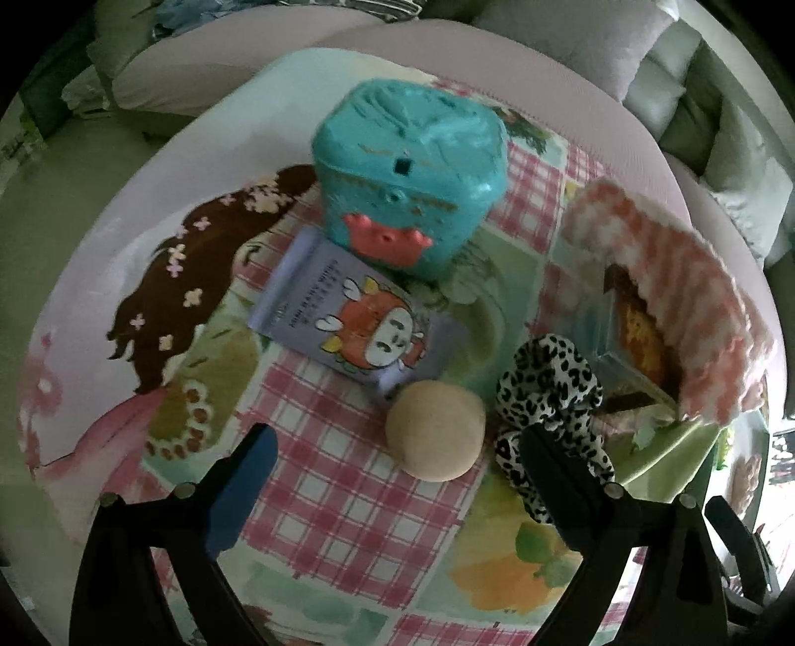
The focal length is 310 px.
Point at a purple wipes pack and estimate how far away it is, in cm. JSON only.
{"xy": [327, 306], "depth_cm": 14.5}
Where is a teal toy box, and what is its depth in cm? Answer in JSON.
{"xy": [412, 162], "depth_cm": 9.6}
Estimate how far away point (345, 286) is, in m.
0.148
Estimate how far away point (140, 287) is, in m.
0.143
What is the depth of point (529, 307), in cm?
18.4
